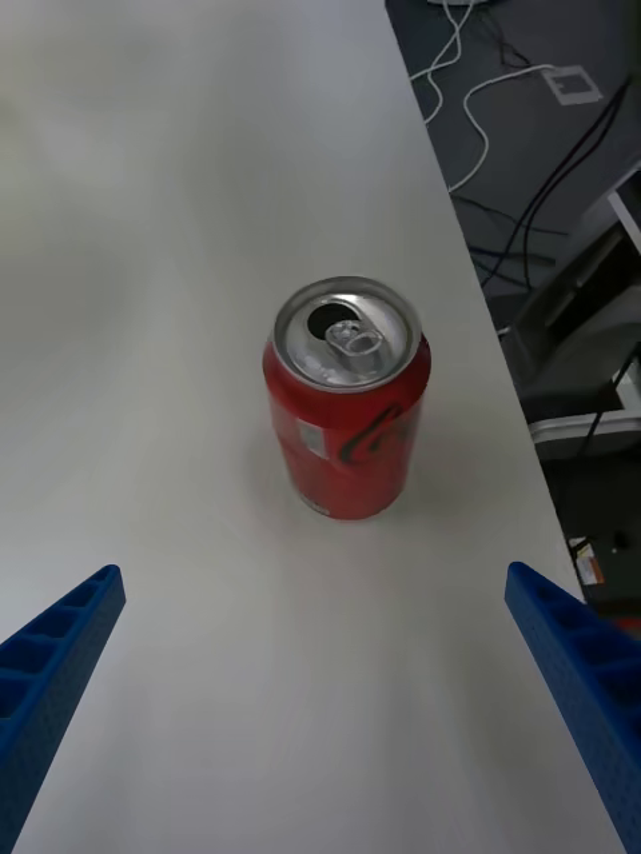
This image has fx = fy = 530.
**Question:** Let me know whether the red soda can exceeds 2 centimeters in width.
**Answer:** Yes

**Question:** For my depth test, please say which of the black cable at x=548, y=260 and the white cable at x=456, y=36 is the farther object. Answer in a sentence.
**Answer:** Comparing how far the black cable at x=548, y=260 and the white cable at x=456, y=36 are from the camera, the farther is the white cable.

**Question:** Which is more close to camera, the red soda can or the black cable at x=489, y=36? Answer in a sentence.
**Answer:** The nearer to the camera, of the red soda can and the black cable at x=489, y=36, is the red soda can.

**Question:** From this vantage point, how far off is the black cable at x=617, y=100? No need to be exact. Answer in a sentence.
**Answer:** The estimated depth of the black cable at x=617, y=100 from the camera is 170 centimeters.

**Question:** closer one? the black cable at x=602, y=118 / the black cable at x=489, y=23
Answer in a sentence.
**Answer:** In the comparison between the black cable at x=602, y=118 and the black cable at x=489, y=23, the closer to the camera is the black cable at x=602, y=118.

